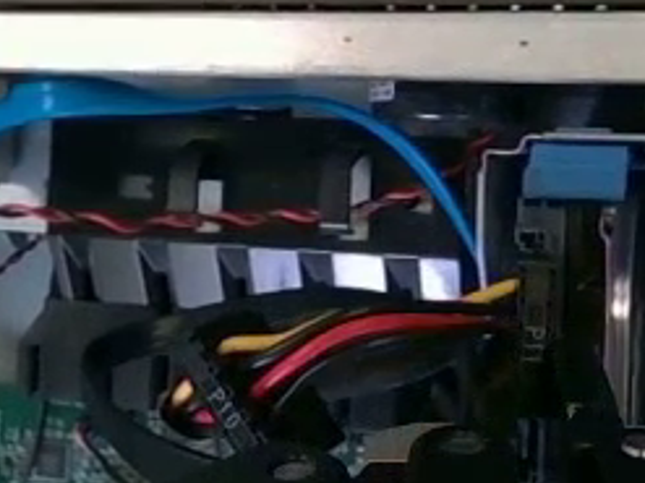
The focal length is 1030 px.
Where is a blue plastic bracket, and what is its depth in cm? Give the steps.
Position in the image: (575, 165)
Opposite edges: (523, 170), (628, 174)
Size in the image = √((628 - 523)² + (174 - 170)²) = 105 px
True size ≈ 1.7 cm
Depth = focal length · true size / size in the image = 1030 · 1.7 / 105 = 16.7 cm
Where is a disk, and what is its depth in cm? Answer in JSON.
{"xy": [562, 270], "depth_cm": 17.3}
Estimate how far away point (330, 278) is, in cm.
23.7
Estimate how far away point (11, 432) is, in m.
0.34
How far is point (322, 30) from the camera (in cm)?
16.5
